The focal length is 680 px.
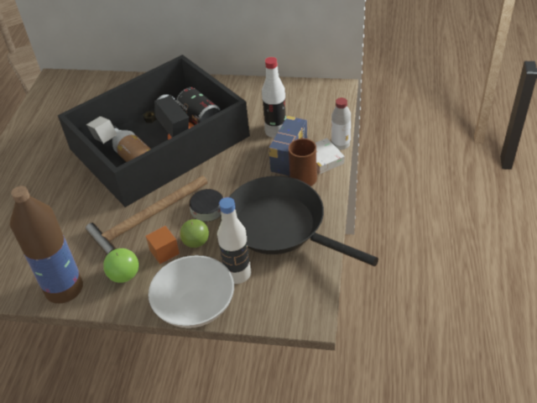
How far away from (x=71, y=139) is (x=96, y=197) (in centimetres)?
18.5

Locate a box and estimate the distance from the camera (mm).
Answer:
(283, 143), 1710 mm

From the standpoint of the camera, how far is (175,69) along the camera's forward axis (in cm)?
194.5

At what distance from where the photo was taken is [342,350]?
7.163ft

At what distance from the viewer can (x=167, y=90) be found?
6.456 ft

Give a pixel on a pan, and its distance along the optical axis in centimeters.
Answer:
(284, 217), 164.4 centimeters

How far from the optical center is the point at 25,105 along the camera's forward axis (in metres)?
2.026

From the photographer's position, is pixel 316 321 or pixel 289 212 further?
pixel 289 212

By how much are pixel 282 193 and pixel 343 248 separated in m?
0.270

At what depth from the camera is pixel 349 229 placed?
250.3 cm

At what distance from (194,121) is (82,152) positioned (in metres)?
0.302

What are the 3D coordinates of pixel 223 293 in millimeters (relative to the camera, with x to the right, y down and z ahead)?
(-98, 200, 1477)

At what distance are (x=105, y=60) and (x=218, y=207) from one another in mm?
750

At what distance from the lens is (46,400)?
2123 mm

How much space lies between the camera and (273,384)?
2.116 meters

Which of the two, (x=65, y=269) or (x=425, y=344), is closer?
(x=65, y=269)

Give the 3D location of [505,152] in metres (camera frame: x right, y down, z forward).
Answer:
(0.927, -0.192, 2.653)

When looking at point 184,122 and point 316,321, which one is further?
point 184,122

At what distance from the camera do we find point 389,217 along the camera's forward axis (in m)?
2.566
